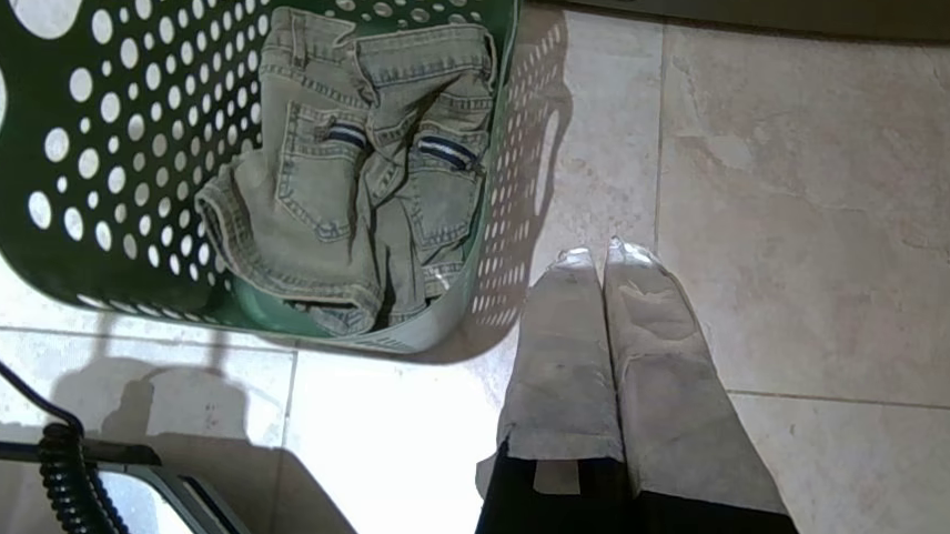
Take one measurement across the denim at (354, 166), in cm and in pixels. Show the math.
Physical span ≈ 19.8 cm
Opposite edges: (262, 141), (477, 200)
Apparent span = √((477 - 262)² + (200 - 141)²) = 223 px
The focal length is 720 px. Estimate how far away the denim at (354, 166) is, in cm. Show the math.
Depth = focal length × physical span / apparent span = 720 × 19.8 / 223 = 63.9 cm
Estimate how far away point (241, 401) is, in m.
0.664
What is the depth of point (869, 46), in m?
0.781
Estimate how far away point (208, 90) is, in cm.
57.7
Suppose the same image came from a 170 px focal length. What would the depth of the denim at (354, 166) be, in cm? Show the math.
Depth = focal length × physical span / apparent span = 170 × 19.8 / 223 = 15.1 cm
